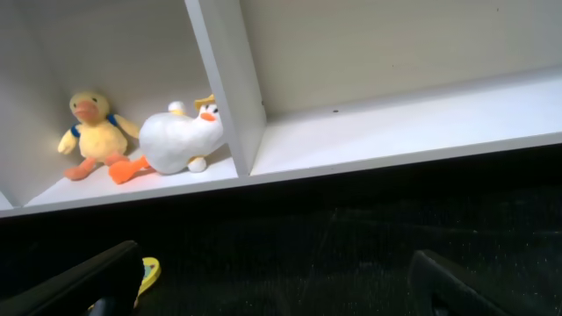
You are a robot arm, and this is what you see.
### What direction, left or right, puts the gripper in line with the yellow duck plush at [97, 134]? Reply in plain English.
Left, I think.

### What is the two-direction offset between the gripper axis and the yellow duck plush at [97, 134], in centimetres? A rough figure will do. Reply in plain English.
Move the gripper 28 cm left and 9 cm down.

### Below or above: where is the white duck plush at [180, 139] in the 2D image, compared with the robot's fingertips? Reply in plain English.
In the 2D image, the white duck plush at [180, 139] is above the robot's fingertips.

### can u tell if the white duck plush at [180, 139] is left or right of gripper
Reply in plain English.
The white duck plush at [180, 139]? left.

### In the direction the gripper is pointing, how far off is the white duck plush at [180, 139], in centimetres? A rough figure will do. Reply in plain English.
The white duck plush at [180, 139]: 23 cm.

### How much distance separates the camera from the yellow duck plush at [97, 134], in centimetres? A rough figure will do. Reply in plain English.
42 cm.

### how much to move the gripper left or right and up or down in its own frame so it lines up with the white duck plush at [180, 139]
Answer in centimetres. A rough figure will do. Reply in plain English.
Aligning the claw with the white duck plush at [180, 139] in the gripper frame takes 12 cm left and 6 cm down.

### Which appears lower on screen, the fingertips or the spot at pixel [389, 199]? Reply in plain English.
The fingertips are lower in the photo.

